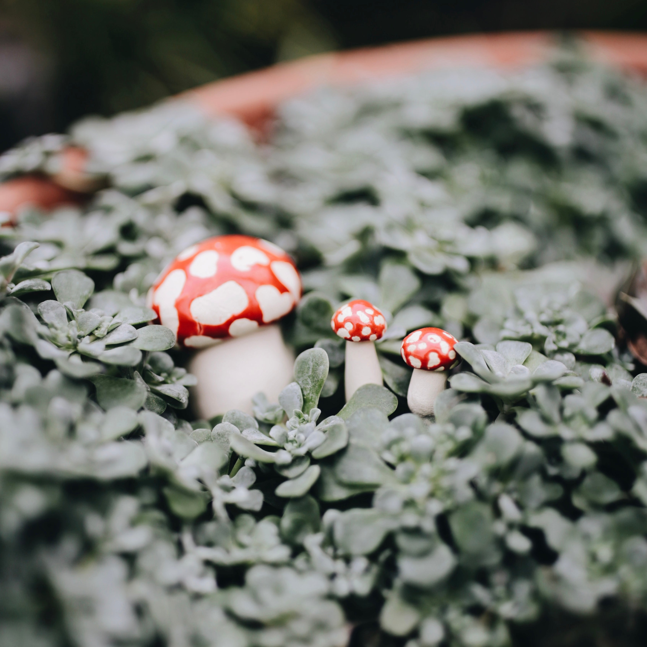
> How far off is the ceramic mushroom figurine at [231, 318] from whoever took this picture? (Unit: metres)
Maybe 0.147 metres.
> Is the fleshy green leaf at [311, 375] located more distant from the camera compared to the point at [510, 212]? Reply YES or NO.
NO
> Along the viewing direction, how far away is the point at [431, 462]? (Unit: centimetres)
About 13.0 centimetres.
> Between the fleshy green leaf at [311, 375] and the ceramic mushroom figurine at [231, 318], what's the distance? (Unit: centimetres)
I'd say 1.9 centimetres.
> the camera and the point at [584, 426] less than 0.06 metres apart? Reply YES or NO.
NO
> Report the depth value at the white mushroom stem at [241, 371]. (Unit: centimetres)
It's about 15.3 centimetres away.
